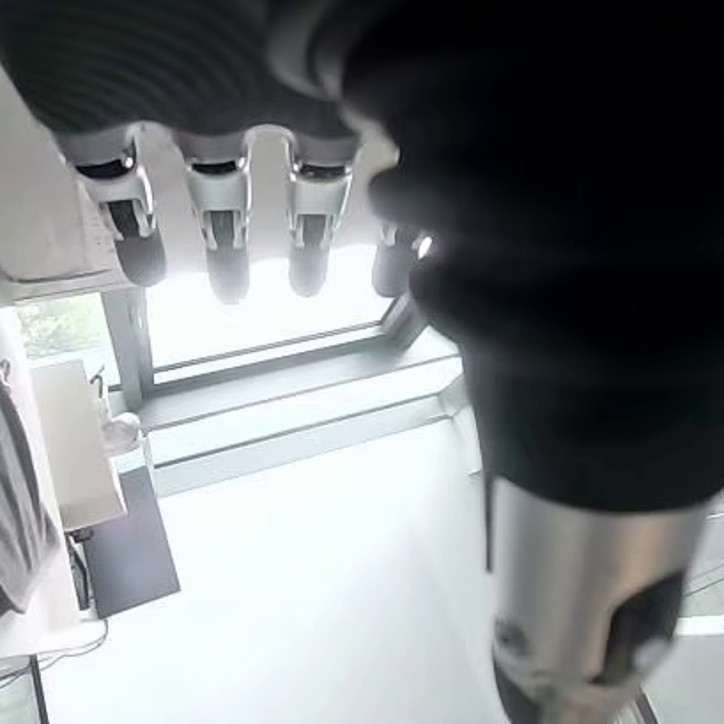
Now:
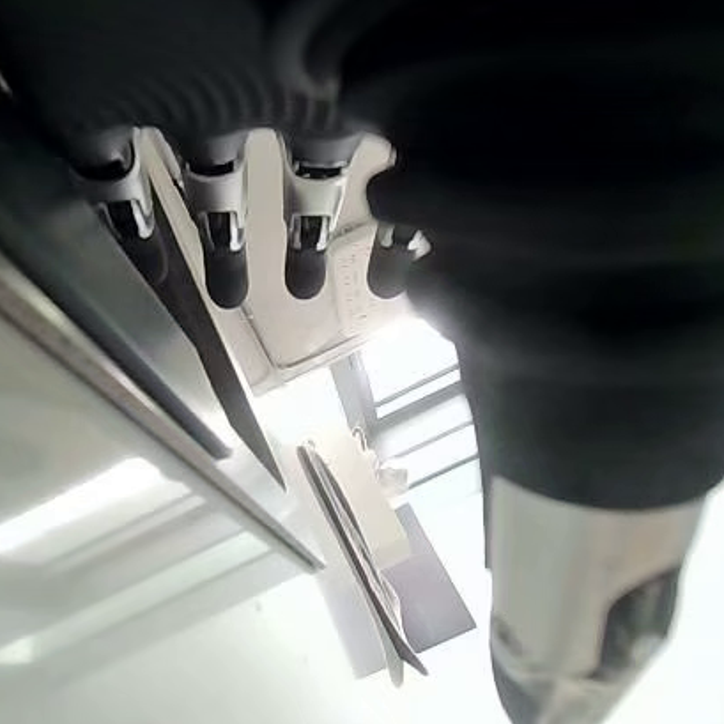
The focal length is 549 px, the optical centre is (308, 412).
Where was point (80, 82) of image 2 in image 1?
on the gripper
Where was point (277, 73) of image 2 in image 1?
on the gripper
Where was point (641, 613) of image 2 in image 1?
on the gripper
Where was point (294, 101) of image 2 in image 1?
on the gripper
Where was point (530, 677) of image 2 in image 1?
on the gripper
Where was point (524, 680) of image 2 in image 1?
on the gripper
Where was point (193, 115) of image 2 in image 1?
on the gripper
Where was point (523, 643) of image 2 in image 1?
on the gripper
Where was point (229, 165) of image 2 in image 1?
on the gripper
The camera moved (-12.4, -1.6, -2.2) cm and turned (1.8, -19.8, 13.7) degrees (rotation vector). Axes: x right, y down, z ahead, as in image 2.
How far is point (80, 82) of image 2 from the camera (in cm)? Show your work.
Same point in image 1: it moves with the camera, so can't triangulate
Depth ~ 7.1 cm
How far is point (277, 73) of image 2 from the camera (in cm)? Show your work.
Same point in image 1: it moves with the camera, so can't triangulate
Depth ~ 6.2 cm
